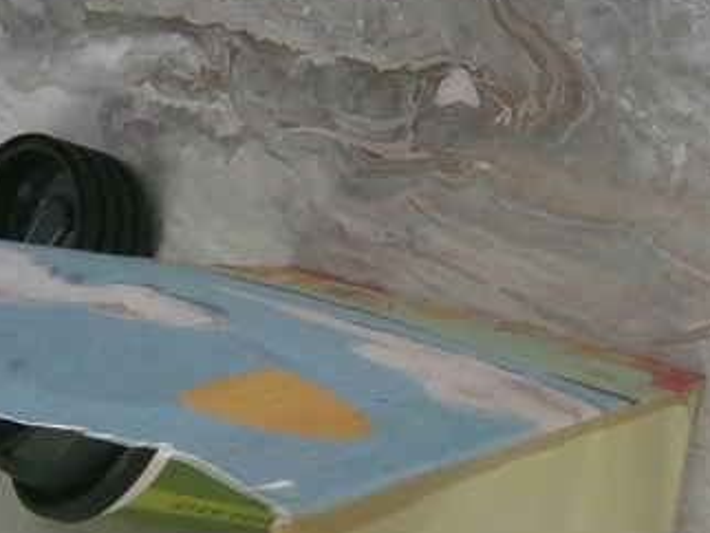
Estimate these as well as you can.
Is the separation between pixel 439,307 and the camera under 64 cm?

Yes.

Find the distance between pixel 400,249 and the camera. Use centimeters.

40.0

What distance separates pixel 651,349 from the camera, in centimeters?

33.4

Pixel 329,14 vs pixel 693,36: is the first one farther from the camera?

Yes.

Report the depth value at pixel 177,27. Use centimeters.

48.3

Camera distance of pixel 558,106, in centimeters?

36.2

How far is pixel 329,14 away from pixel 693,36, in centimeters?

17.6

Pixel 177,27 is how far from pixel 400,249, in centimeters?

18.6

